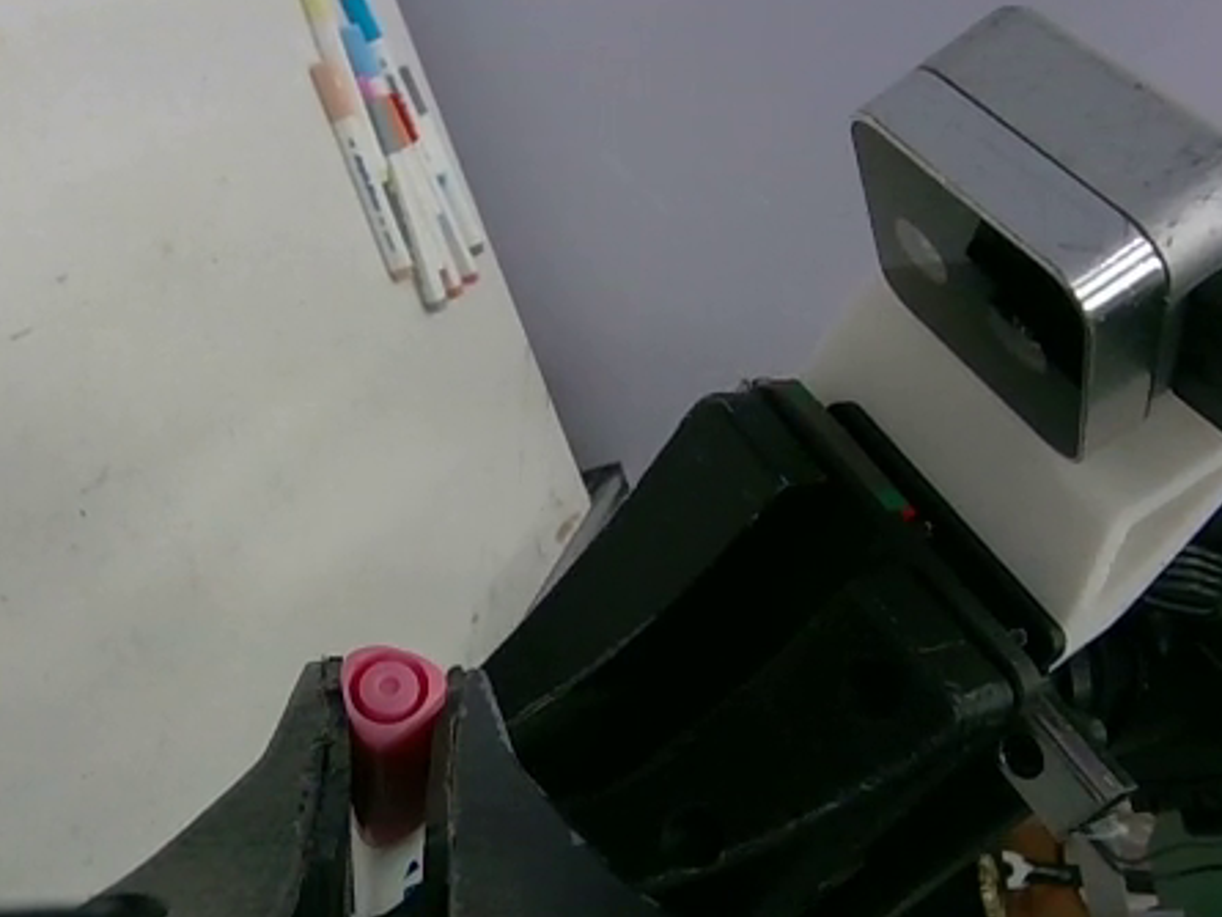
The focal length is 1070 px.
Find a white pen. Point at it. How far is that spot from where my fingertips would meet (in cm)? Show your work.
Where the fingertips would meet: pixel (421, 674), depth ≈ 14.8 cm
White pen: pixel (333, 83), depth ≈ 58.1 cm
Ahead = object depth - fingertip depth = 58.1 - 14.8 = 43.3 cm
Right of the fingertips ≈ -7.2 cm
Down from the fingertips ≈ -25.0 cm
Distance = √(ahead² + right² + down²) = √(43.3² + (-7.2)² + (-25.0)²) = 50.5 cm
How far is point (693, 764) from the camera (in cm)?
15.3
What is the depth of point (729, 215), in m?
0.708
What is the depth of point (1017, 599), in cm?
14.6
